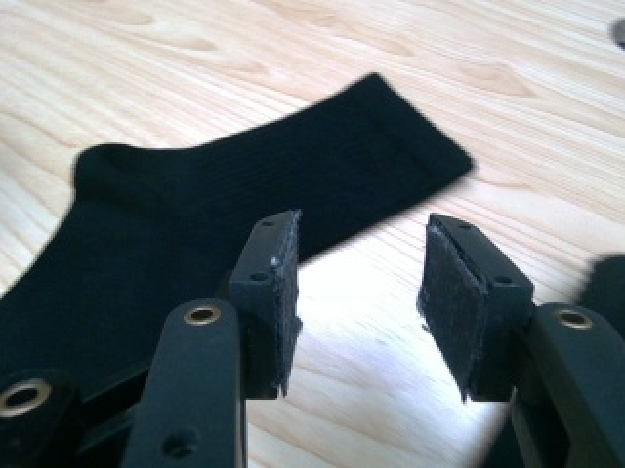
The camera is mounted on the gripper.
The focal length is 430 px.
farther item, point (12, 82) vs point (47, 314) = point (12, 82)
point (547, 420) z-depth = 6 centimetres
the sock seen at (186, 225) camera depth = 17 centimetres
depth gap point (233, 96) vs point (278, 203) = 4 centimetres
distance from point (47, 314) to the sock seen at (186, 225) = 6 centimetres
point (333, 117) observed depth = 21 centimetres
